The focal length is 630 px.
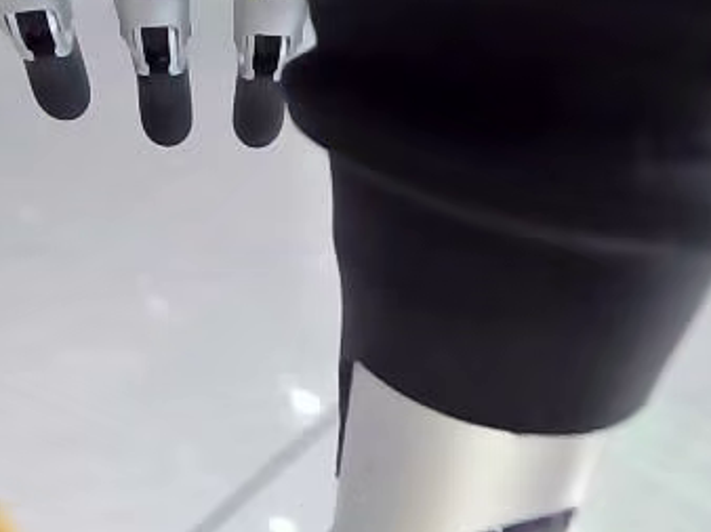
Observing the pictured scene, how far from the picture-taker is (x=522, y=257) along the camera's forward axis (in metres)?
0.068

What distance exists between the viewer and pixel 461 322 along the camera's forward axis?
2.91 inches

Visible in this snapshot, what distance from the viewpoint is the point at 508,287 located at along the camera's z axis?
70 mm

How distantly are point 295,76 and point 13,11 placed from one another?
8.1cm

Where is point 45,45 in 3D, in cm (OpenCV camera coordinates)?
(-6.8, -4.8, 12.9)

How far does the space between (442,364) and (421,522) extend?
42 millimetres

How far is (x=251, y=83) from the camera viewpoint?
0.151 metres

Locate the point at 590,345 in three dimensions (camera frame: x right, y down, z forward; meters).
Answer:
(0.025, 0.008, 0.073)

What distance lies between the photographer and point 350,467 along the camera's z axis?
0.111m

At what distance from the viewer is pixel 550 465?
0.091 meters

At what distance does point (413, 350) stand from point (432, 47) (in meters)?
0.038

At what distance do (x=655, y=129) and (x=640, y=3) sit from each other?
0.044 ft

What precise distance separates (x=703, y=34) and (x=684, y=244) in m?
0.019

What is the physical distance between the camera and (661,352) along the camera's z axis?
0.091 metres

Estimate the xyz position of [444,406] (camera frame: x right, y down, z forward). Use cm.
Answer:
(1.1, 1.8, 8.4)

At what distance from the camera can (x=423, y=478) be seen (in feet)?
0.325

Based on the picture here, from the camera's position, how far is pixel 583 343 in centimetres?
7.3
